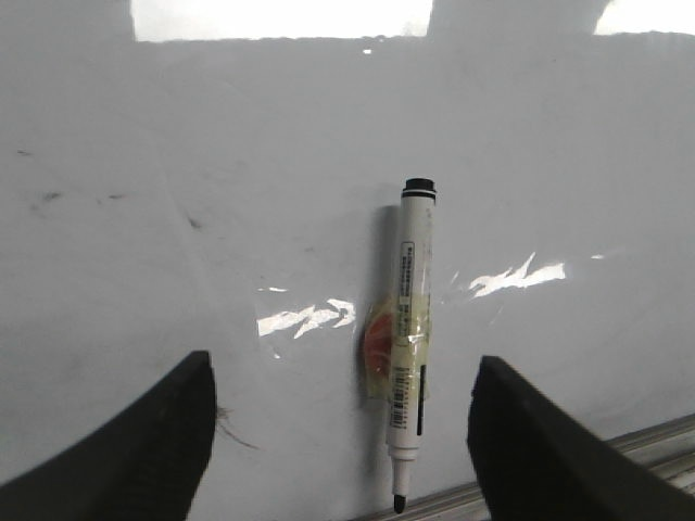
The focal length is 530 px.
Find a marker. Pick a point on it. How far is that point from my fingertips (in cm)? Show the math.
Where the fingertips would meet: at (346, 390), depth ≈ 11.6 cm
Marker: at (414, 249), depth ≈ 23.1 cm
Forward = object depth − fingertip depth = 23.1 − 11.6 = 11.5 cm
Right of the fingertips ≈ 2.9 cm
Down from the fingertips ≈ -2.9 cm
Total distance = √(forward² + right² + down²) = √(11.5² + 2.9² + (-2.9)²) = 12.2 cm
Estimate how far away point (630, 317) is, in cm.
30.0
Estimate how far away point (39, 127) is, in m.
0.20
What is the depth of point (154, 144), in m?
0.21
